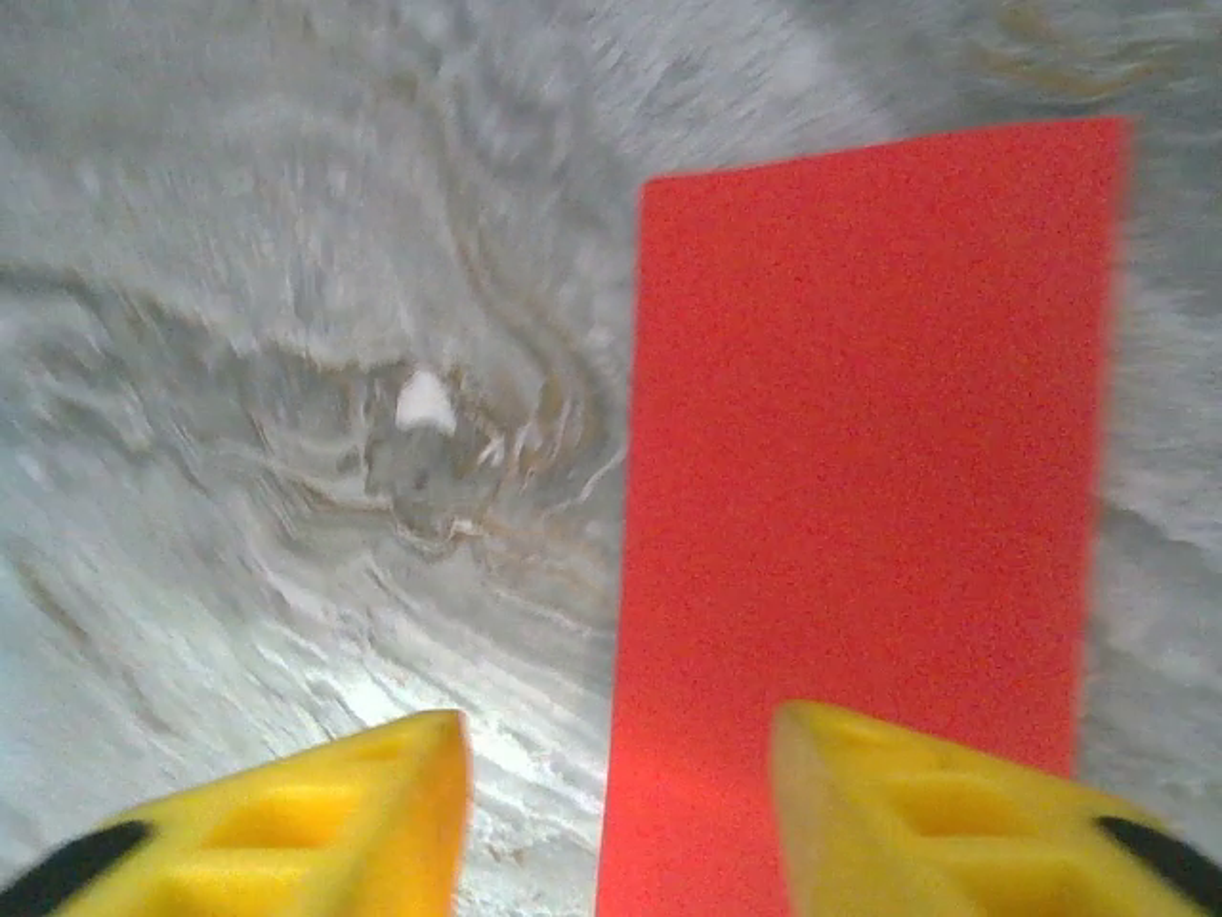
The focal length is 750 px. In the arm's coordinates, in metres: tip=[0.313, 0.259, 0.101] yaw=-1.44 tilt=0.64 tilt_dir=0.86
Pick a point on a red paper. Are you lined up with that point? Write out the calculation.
Red paper: at (867, 377)
Going straight down, the gripper lands at: (785, 618)
Offset right in the picture ≈ 0.019 m
Offset up in the picture ≈ 0.054 m
Picture right, in the arm's axes = (cos(yaw), sin(yaw)) = (cos(-1.44), sin(-1.44)) = (0.130, -0.991)
Picture up, in the arm's axes = (-sin(yaw), cos(yaw)) = (0.991, 0.130)
Move = offset right · picture right + offset up · picture up = 0.019 · (0.130, -0.991) + 0.054 · (0.991, 0.130) = (0.056, -0.012) m
Goal = tip + move = (0.313, 0.259) + (0.056, -0.012) = (0.369, 0.247) m
Length of the move = √(0.056² + (-0.012)²) = 0.057 m
Lined up (within 0.02 m)? 0.057 ≥ 0.02, so no
